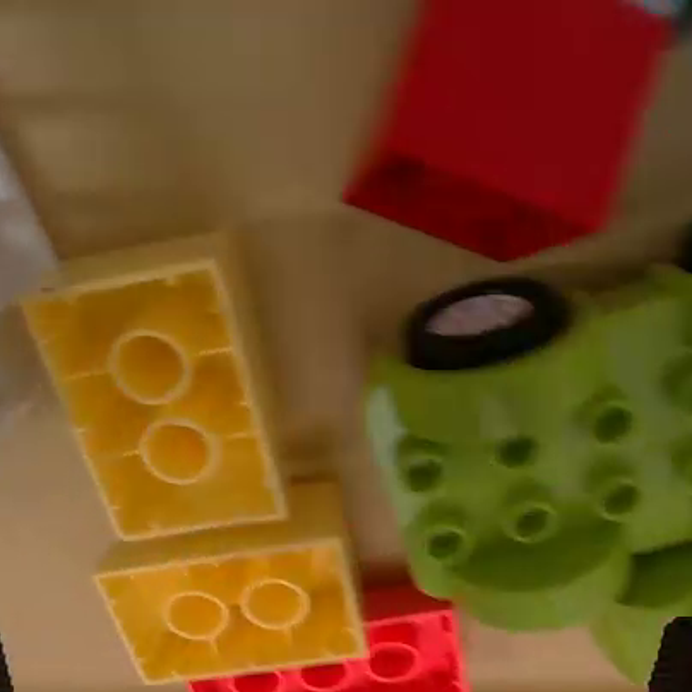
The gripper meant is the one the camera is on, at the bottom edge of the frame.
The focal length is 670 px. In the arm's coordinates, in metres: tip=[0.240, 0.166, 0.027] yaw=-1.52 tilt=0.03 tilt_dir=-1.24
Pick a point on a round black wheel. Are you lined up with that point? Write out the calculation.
Round black wheel: pixel (492, 321)
Where the gripper would land: (325, 489)
Offset right in the image ≈ 0.029 m
Offset up in the image ≈ 0.038 m
Image right, in the arm's axes = (cos(yaw), sin(yaw)) = (cos(-1.52), sin(-1.52)) = (0.051, -0.999)
Image up, in the arm's axes = (-sin(yaw), cos(yaw)) = (0.999, 0.051)
Move = offset right * image right + offset up * image up = 0.029 * (0.051, -0.999) + 0.038 * (0.999, 0.051) = (0.039, -0.027) m
Target = tip + move = (0.240, 0.166) + (0.039, -0.027) = (0.279, 0.139) m
Length of the move = sqrt(0.039^2 + (-0.027)^2) = 0.047 m
Lined up (within 0.02 m)? 0.047 >= 0.02, so no
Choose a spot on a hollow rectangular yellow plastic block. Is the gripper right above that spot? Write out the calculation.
Hollow rectangular yellow plastic block: pixel (252, 598)
Where the gripper would land: (325, 489)
Offset right in the image ≈ -0.015 m
Offset up in the image ≈ -0.021 m
Image right, in the arm's axes = (cos(yaw), sin(yaw)) = (cos(-1.52), sin(-1.52)) = (0.051, -0.999)
Image up, in the arm's axes = (-sin(yaw), cos(yaw)) = (0.999, 0.051)
Move = offset right * image right + offset up * image up = -0.015 * (0.051, -0.999) + (-0.021) * (0.999, 0.051) = (-0.022, 0.014) m
Target = tip + move = (0.240, 0.166) + (-0.022, 0.014) = (0.218, 0.180) m
Length of the move = sqrt((-0.022)^2 + 0.014^2) = 0.026 m
Lined up (within 0.02 m)? 0.026 >= 0.02, so no
